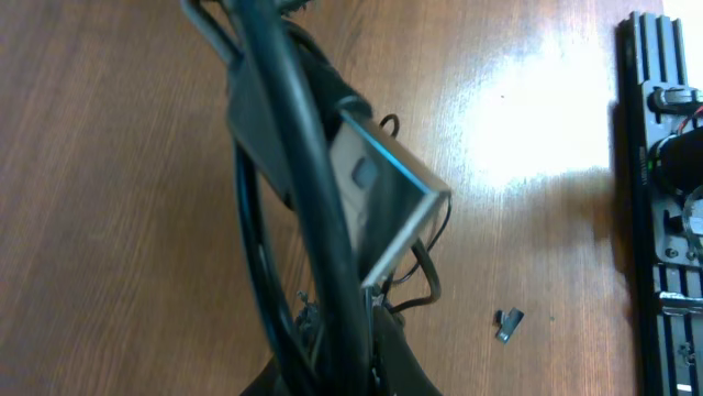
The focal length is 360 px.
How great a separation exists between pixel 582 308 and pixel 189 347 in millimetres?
384

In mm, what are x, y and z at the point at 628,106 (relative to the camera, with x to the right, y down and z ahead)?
(319, -107, 407)

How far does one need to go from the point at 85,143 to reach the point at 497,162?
0.436m

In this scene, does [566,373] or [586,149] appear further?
[586,149]

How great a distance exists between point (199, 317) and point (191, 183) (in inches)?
5.20

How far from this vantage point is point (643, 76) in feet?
1.318

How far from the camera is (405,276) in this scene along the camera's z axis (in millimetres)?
351

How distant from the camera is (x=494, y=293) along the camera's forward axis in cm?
35.4

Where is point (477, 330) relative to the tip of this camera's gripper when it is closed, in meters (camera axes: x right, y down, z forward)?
(0.122, 0.094, 0.249)

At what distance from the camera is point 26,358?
316 millimetres

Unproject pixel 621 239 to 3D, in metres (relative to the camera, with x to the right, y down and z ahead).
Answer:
(0.286, 0.043, 0.376)

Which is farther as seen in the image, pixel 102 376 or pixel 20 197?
pixel 20 197

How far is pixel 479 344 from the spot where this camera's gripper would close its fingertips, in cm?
29.5

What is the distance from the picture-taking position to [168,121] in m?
0.378

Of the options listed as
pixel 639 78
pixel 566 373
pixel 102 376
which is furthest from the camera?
pixel 639 78

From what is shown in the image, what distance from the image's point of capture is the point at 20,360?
31.6 cm

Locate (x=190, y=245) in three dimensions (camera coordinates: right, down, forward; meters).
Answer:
(-0.158, 0.046, 0.348)

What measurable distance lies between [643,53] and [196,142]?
51.4cm

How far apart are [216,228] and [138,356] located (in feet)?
0.437

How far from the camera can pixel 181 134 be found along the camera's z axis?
1.231ft

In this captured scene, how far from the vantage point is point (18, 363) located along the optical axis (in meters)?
0.315

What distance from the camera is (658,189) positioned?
1.182 feet

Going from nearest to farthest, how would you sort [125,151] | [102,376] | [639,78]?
[102,376] → [125,151] → [639,78]

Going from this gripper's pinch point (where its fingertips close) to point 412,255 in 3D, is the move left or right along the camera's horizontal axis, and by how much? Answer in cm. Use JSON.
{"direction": "right", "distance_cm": 6.1}

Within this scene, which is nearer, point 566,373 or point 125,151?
point 566,373

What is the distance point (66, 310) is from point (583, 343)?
19.49 inches

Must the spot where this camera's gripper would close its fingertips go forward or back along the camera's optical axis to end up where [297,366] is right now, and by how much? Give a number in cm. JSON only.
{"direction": "back", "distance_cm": 3.2}
